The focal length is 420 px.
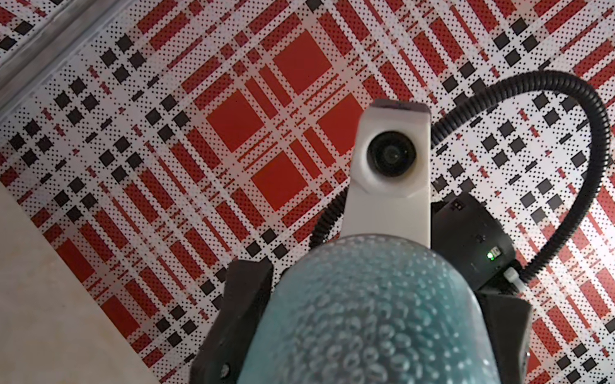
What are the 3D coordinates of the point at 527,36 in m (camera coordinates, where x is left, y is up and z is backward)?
(-0.354, 0.229, -0.680)

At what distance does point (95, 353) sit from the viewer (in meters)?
0.616

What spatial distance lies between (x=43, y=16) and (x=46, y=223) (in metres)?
0.297

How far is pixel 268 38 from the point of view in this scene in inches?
28.95

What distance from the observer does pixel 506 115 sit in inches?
26.80

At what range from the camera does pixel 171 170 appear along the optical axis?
0.752m

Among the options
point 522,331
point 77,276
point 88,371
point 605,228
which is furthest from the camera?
point 77,276

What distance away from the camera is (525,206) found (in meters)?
0.672

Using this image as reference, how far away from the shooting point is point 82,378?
0.567m

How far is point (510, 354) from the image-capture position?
14.7 centimetres

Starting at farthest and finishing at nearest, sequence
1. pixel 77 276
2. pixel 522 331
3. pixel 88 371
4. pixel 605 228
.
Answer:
pixel 77 276 > pixel 605 228 > pixel 88 371 > pixel 522 331

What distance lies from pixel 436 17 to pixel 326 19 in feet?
0.570

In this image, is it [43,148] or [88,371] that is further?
[43,148]

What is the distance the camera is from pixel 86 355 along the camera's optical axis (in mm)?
600

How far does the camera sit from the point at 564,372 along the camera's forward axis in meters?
0.655

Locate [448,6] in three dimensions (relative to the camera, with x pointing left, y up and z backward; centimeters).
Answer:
(-22.9, 26.9, -69.8)

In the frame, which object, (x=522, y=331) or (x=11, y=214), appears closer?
(x=522, y=331)

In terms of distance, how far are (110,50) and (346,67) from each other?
1.244 feet

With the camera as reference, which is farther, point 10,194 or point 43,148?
point 43,148

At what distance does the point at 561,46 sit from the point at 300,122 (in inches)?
16.99

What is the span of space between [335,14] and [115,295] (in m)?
0.569

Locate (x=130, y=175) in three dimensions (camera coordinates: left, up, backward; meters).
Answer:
(0.284, 0.018, -0.761)
